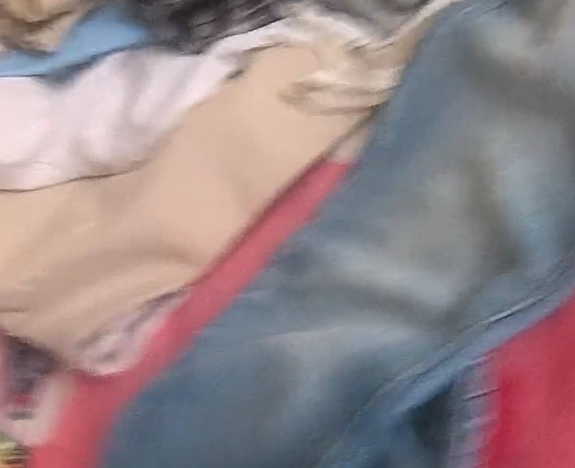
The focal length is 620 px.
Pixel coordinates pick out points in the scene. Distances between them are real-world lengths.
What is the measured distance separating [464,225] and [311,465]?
131 mm

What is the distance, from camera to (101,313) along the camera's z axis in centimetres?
39.1

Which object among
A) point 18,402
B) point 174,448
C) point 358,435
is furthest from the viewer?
point 18,402

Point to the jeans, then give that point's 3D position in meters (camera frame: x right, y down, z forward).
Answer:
[481, 196], at (0.090, -0.020, 0.281)

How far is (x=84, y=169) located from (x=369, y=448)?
31.0 centimetres

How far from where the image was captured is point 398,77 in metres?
0.374

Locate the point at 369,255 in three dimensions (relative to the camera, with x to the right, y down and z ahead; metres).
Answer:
(0.040, 0.011, 0.304)

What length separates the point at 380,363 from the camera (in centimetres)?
23.1

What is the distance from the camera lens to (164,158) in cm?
39.2

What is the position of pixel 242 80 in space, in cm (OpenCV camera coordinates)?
(-3.0, -10.0, 39.4)

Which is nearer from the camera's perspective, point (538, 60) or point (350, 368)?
point (350, 368)

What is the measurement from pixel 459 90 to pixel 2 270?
330 millimetres

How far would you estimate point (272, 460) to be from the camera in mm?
236

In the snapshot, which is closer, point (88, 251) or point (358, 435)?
point (358, 435)

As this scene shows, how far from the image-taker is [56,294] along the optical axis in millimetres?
408

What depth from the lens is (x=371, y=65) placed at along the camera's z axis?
0.382 meters

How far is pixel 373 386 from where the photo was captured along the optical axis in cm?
22.5

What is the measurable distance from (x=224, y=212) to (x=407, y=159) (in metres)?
0.125
